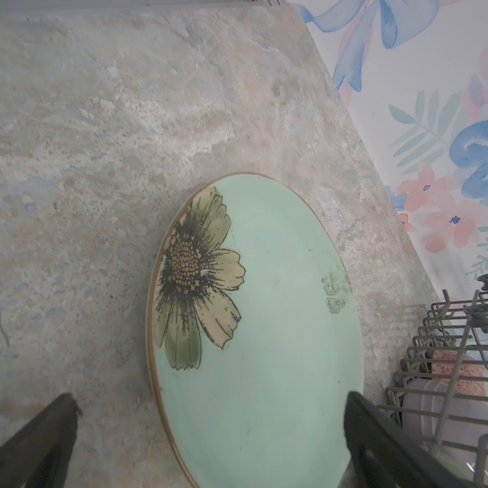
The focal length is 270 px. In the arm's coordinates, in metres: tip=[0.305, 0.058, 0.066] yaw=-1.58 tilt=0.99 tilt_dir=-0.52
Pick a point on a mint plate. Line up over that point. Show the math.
Mint plate: at (270, 295)
Where the gripper would land: (163, 399)
Error right in the picture ≈ 0.095 m
Error up in the picture ≈ 0.057 m
Picture right, in the arm's axes = (cos(yaw), sin(yaw)) = (cos(-1.58), sin(-1.58)) = (-0.009, -1.000)
Picture up, in the arm's axes = (-sin(yaw), cos(yaw)) = (1.000, -0.009)
Move = error right * picture right + error up * picture up = 0.095 * (-0.009, -1.000) + 0.057 * (1.000, -0.009) = (0.056, -0.096) m
New position = tip + move = (0.305, 0.058) + (0.056, -0.096) = (0.361, -0.038) m
Distance to move = sqrt(0.056^2 + (-0.096)^2) = 0.111 m
Lined up to begin with (within 0.02 m)? 0.111 >= 0.02, so no
